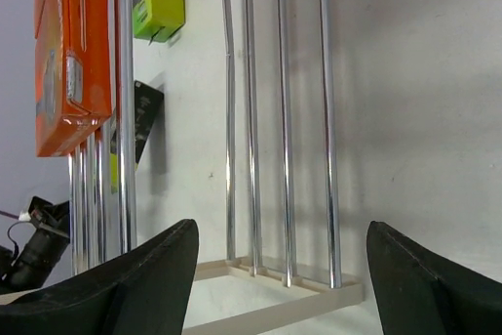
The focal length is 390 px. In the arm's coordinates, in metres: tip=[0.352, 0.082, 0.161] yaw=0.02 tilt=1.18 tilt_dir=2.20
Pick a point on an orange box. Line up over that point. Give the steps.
Orange box: at (73, 82)
Going straight down, the gripper lands at: (477, 203)
Gap right in the image ≈ -0.091 m
Gap up in the image ≈ 0.064 m
Image right, in the arm's axes = (cos(yaw), sin(yaw)) = (cos(0.02), sin(0.02)) = (1.000, 0.020)
Image up, in the arm's axes = (-sin(yaw), cos(yaw)) = (-0.020, 1.000)
Move = gap right * image right + gap up * image up = -0.091 * (1.000, 0.020) + 0.064 * (-0.020, 1.000) = (-0.092, 0.062) m
Target = tip + move = (0.352, 0.082) + (-0.092, 0.062) = (0.260, 0.144) m
Distance to move = sqrt((-0.092)^2 + 0.062^2) = 0.111 m
Lined up to begin with (within 0.02 m)? 0.111 >= 0.02, so no
